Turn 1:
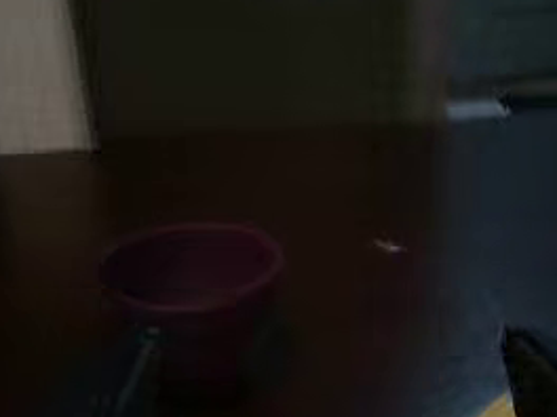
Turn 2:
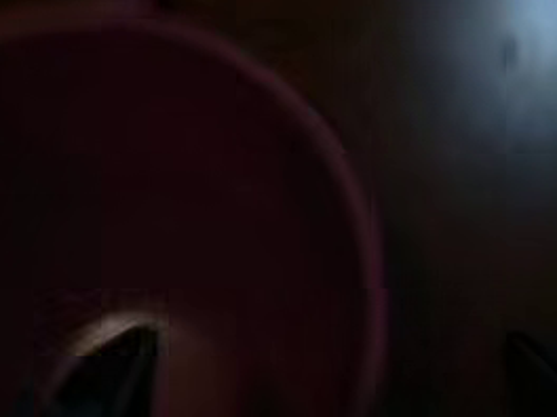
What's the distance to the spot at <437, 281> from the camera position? 20 centimetres
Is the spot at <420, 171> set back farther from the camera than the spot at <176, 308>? yes
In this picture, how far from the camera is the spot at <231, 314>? 18 centimetres
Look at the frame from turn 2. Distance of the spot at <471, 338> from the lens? 19 centimetres
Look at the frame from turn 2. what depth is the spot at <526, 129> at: 21 centimetres
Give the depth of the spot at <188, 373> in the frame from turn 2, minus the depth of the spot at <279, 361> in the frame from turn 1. -26 centimetres
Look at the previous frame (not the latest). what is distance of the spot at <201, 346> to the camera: 39 centimetres
